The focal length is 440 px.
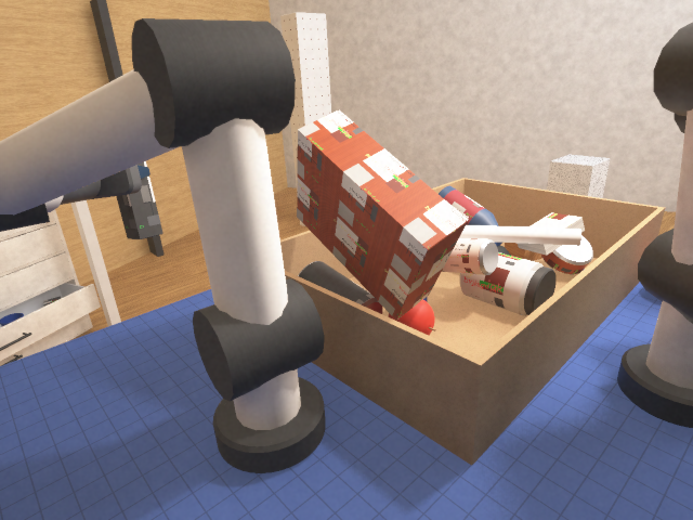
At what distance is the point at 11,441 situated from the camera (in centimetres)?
49.5

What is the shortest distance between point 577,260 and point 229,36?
668mm

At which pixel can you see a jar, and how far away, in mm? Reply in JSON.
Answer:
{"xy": [512, 285], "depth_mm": 649}

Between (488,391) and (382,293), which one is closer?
(488,391)

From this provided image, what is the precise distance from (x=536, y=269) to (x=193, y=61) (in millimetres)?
539

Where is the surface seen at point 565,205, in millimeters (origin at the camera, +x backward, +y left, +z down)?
(-874, -434, -108)

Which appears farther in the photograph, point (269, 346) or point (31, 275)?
point (31, 275)

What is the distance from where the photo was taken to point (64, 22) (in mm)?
2288

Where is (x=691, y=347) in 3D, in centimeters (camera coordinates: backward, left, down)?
(-45.4, -35.5, 9.0)

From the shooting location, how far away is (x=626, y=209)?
799mm

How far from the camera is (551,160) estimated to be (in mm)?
2548

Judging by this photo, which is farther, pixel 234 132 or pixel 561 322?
pixel 561 322

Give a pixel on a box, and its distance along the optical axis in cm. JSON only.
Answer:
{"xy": [373, 212], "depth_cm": 48.2}

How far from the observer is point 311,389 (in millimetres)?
498

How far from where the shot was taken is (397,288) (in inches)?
20.71

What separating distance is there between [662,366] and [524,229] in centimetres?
26.2

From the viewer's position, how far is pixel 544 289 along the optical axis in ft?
2.128

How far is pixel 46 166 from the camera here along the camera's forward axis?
40.2cm

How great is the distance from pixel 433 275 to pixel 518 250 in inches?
16.22
